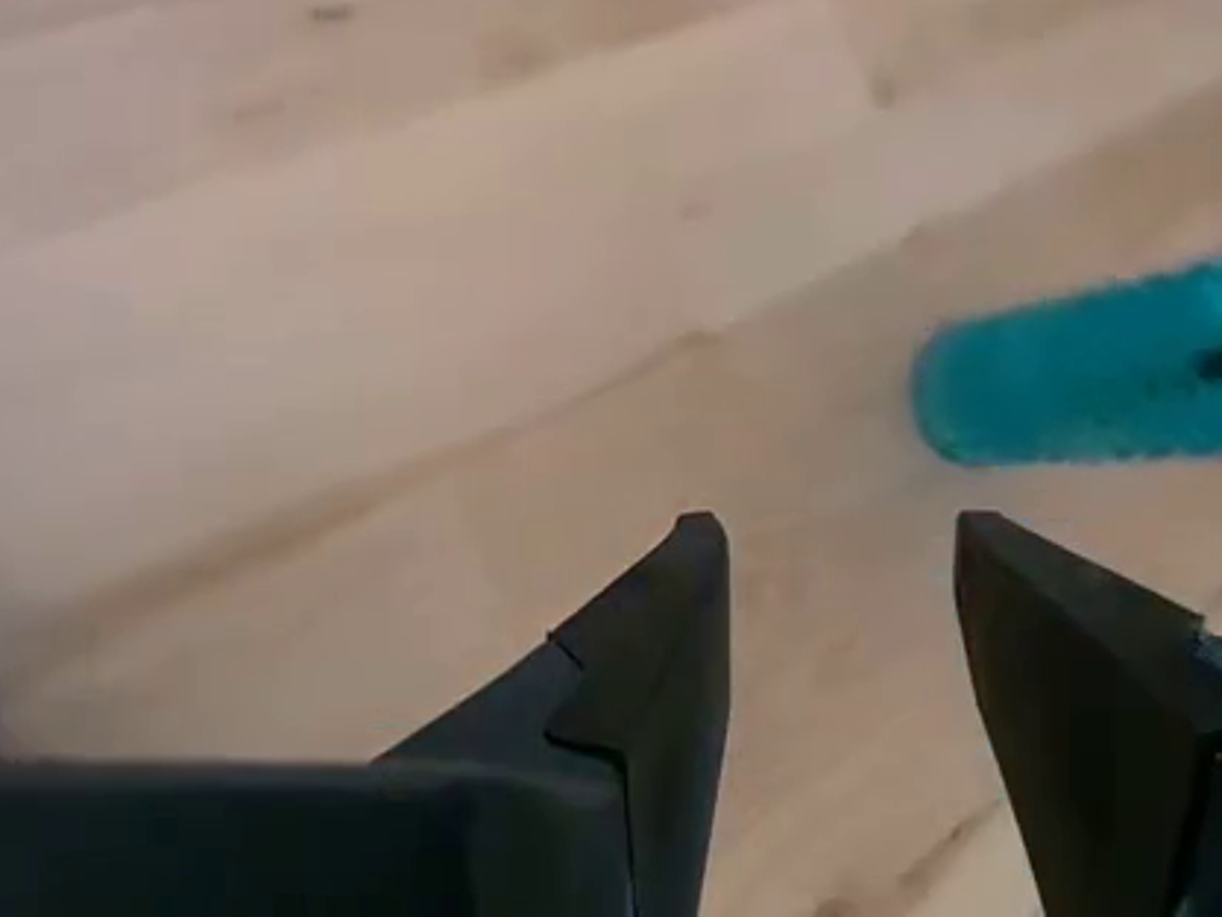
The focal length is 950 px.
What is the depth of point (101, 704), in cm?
22.3
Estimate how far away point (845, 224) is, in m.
0.330
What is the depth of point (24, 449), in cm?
22.0
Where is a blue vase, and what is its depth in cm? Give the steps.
Position in the image: (1056, 379)
Endpoints: (1113, 285), (1148, 458)
Apparent span = √((1148 − 1113)² + (458 − 285)²) = 177 px
Actual span ≈ 5.0 cm
Distance from the camera = focal length × actual span ÷ apparent span = 950 × 5.0 ÷ 177 = 26.8 cm
